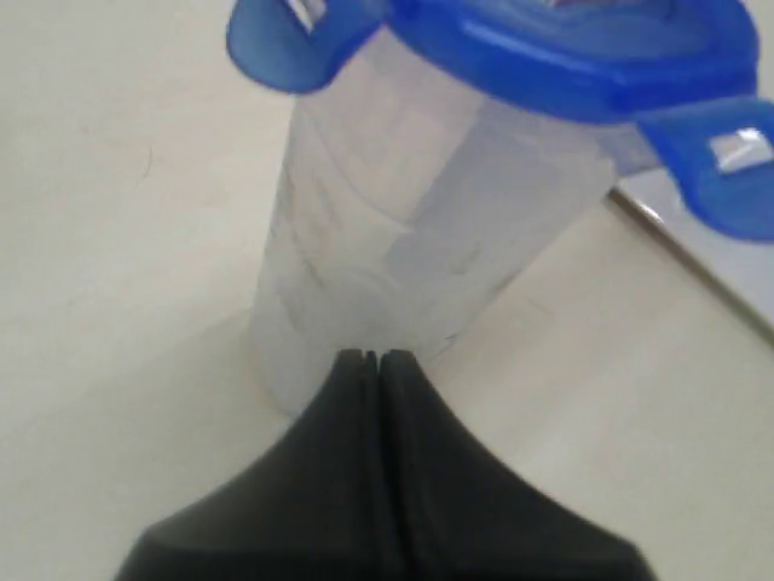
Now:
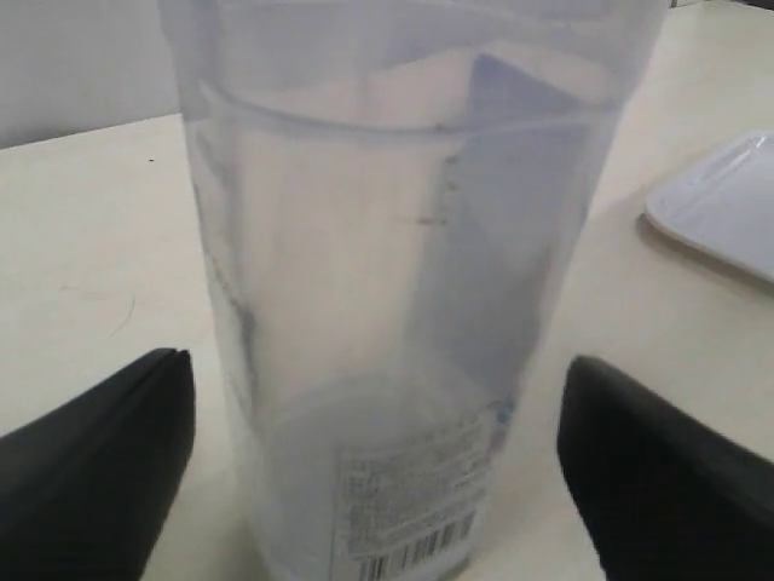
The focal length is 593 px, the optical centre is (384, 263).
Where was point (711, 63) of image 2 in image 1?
out of view
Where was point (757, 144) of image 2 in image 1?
hidden
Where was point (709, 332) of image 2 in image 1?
[602, 266]
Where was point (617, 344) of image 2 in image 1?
[534, 266]
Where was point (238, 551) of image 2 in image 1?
[251, 384]
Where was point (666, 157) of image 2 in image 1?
hidden
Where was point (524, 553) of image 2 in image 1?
hidden
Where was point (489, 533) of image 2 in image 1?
hidden
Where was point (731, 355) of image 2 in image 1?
[611, 287]
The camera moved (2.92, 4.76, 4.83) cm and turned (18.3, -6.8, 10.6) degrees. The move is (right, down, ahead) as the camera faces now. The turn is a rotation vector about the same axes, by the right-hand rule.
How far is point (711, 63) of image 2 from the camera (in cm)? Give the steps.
Match in image 1: out of view, so can't triangulate
Depth ≈ 57.6 cm
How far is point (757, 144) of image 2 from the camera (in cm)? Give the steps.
Match in image 1: hidden, so can't triangulate
Depth ≈ 41.3 cm
